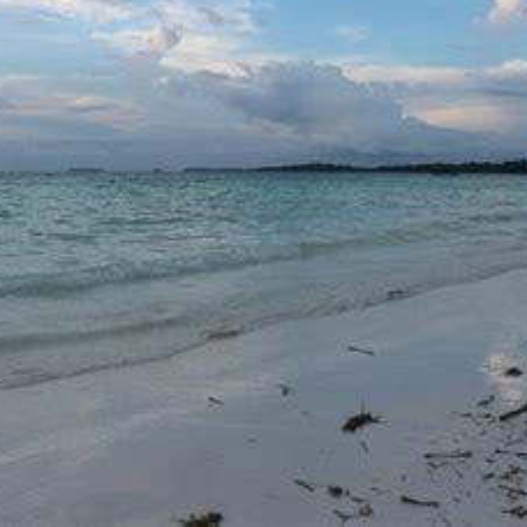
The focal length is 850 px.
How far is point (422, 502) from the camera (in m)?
5.477
